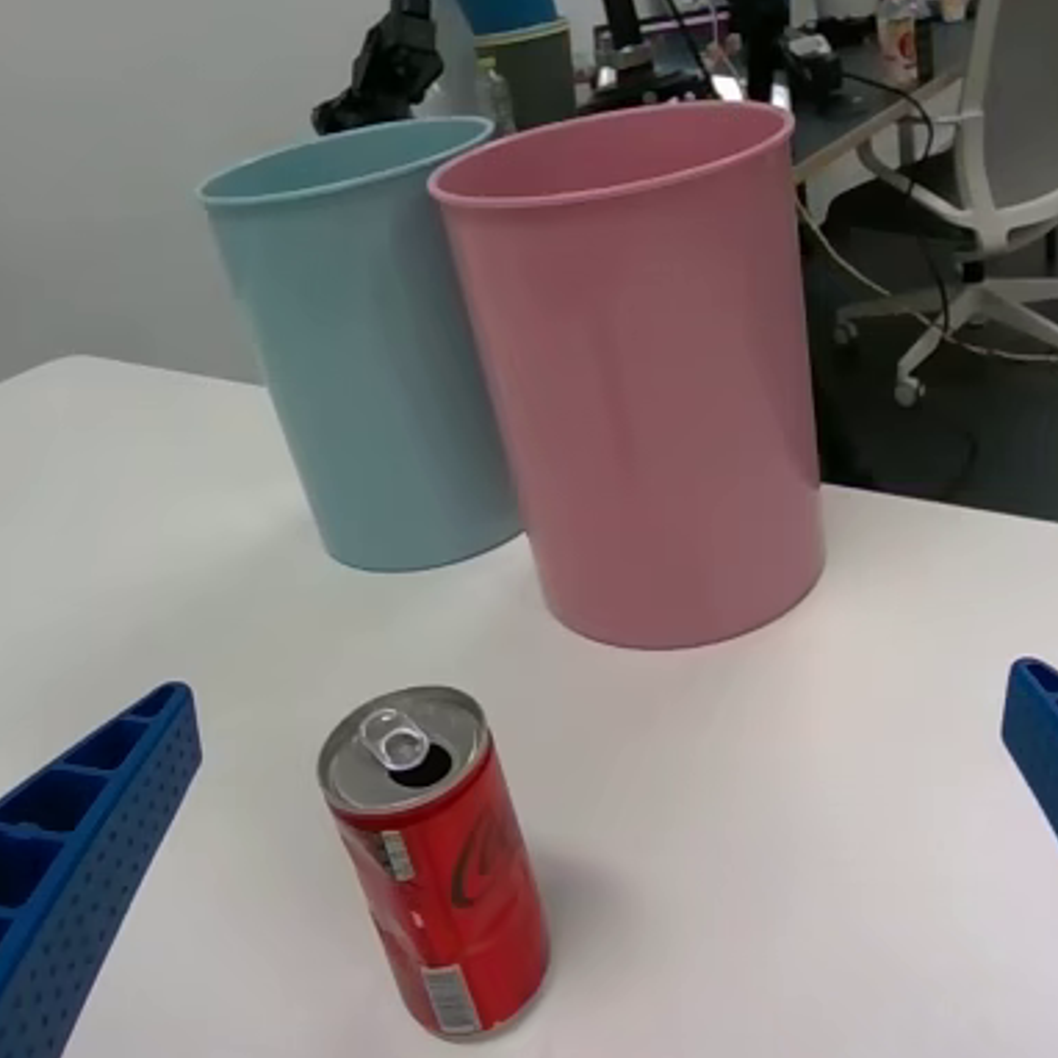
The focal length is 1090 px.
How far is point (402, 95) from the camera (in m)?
1.081
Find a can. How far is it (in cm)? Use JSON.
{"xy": [441, 857], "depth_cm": 31.4}
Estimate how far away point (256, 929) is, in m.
0.403
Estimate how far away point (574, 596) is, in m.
0.521
